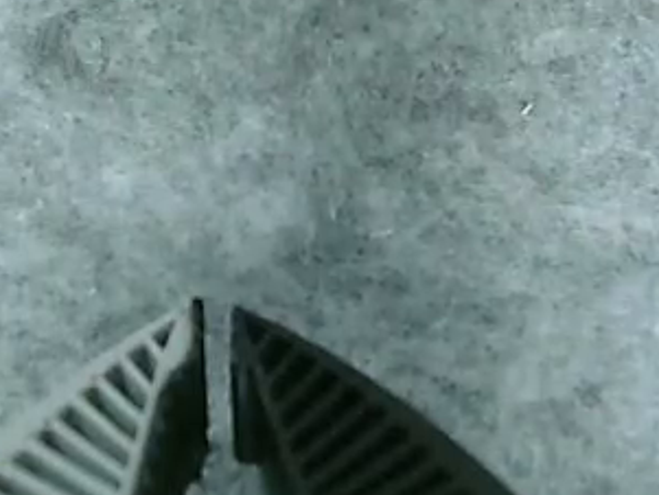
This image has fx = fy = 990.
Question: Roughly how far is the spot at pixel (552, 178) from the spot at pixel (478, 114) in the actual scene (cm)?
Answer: 1.8

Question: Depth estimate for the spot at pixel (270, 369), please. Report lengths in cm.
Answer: 12.9

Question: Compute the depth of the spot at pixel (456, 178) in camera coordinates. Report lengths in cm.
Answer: 17.5

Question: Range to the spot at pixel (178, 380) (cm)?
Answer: 12.3

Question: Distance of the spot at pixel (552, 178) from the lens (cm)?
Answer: 17.7

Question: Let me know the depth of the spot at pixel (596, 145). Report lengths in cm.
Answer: 17.9

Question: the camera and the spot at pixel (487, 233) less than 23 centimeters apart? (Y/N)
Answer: Y

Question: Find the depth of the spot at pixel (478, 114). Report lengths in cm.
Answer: 17.7

